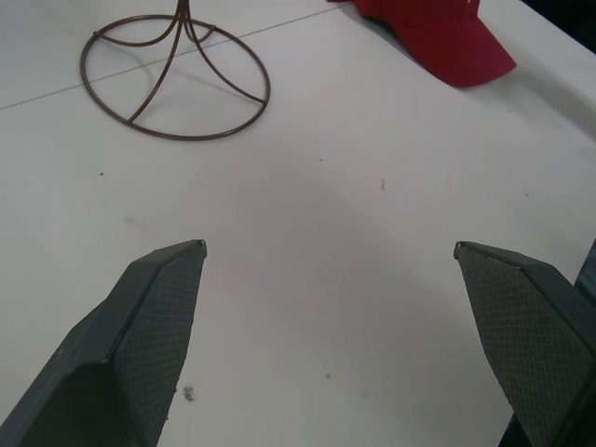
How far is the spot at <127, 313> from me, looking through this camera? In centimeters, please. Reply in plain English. In this image, the depth of the spot at <127, 313> is roughly 6.3cm.
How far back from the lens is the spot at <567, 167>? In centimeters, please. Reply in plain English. The z-distance from the camera to the spot at <567, 167> is 40.9cm.
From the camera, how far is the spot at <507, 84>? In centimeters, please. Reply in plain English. In this image, the depth of the spot at <507, 84> is roughly 46.7cm.
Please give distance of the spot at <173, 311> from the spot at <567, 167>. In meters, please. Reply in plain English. The spot at <173, 311> and the spot at <567, 167> sit about 0.474m from each other.
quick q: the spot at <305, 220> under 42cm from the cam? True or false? True
